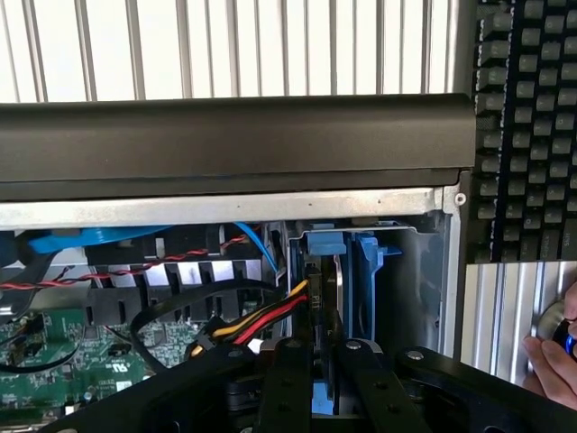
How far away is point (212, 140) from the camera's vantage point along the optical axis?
13.5 cm

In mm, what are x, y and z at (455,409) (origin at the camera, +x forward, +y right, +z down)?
(90, 43, 48)

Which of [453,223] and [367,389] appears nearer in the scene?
[367,389]

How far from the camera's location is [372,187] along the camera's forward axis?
0.14 metres

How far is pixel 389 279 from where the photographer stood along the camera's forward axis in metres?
0.23

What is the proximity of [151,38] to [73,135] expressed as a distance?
7.91 inches

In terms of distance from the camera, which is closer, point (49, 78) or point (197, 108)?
point (197, 108)

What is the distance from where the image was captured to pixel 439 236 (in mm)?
162

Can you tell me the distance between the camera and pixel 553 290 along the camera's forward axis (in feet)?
1.13

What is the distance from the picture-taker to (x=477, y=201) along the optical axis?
0.29 m

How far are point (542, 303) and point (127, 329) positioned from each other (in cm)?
39.4

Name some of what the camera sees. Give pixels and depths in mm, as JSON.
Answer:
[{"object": "disk", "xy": [330, 298], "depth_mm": 169}, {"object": "dark keyboard", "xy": [527, 126], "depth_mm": 282}]

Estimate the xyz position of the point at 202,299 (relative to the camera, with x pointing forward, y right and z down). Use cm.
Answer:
(22.6, -5.5, 5.1)

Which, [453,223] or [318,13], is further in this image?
[318,13]

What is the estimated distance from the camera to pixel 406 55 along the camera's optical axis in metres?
0.30

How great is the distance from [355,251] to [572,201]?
22.2cm

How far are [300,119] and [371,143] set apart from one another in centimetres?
2.9

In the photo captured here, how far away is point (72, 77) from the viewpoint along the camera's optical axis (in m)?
0.29
